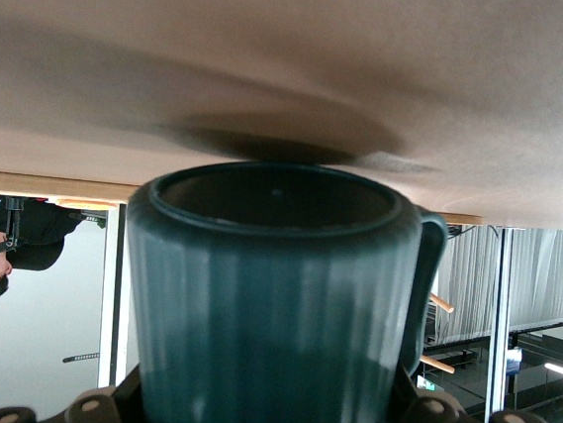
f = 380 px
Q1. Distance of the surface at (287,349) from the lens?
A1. Looks like 77 mm.

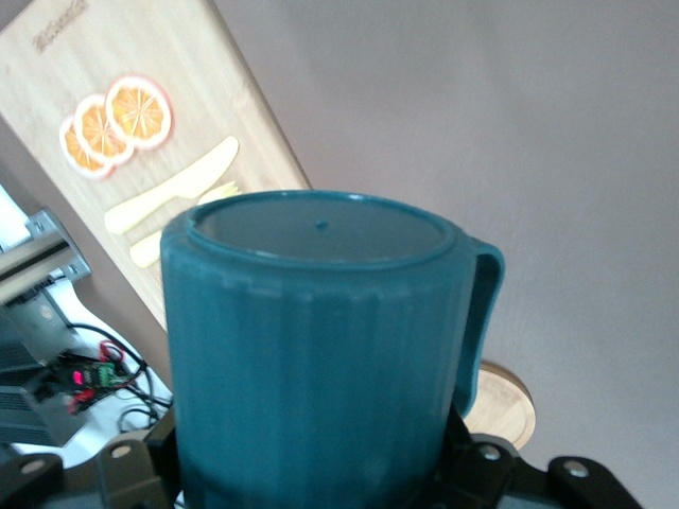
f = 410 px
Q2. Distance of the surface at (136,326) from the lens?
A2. Looks like 501 mm.

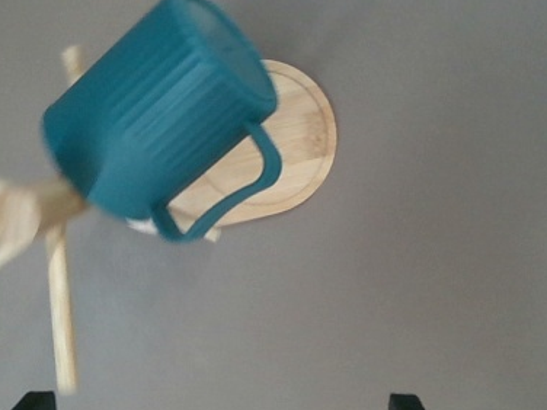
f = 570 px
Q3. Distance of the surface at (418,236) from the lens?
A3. Looks like 536 mm.

